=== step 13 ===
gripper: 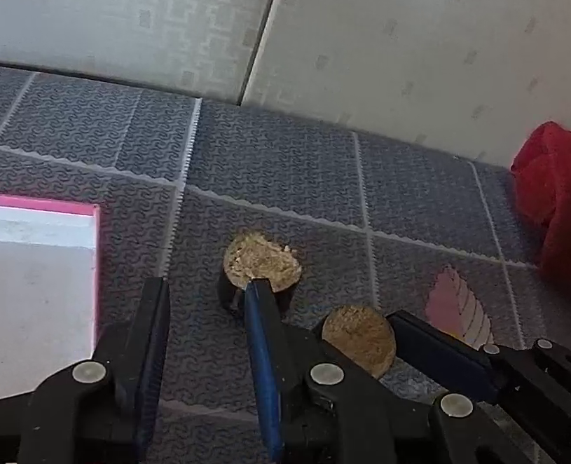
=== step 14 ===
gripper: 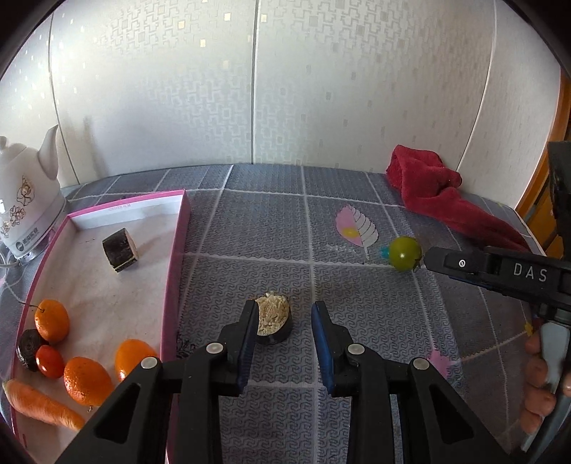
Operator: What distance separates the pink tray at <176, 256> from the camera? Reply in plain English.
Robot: As far as I can tell, the pink tray at <176, 256> is 6.4 in from the camera.
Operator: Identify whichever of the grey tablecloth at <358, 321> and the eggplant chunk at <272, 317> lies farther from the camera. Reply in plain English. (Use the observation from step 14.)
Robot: Between the grey tablecloth at <358, 321> and the eggplant chunk at <272, 317>, the greater distance from the camera belongs to the grey tablecloth.
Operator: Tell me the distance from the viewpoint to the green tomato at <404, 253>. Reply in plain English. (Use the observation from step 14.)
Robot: The green tomato at <404, 253> is at a depth of 7.0 in.
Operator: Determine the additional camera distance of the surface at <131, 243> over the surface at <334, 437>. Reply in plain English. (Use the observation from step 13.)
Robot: The depth offset of the surface at <131, 243> relative to the surface at <334, 437> is 4.4 in.
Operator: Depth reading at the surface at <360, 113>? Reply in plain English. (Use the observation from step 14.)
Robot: Looking through the camera, the surface at <360, 113> is about 10.2 in away.
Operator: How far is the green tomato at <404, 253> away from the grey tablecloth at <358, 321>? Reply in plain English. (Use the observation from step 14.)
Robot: The 3D distance between the green tomato at <404, 253> and the grey tablecloth at <358, 321> comes to 3.0 in.
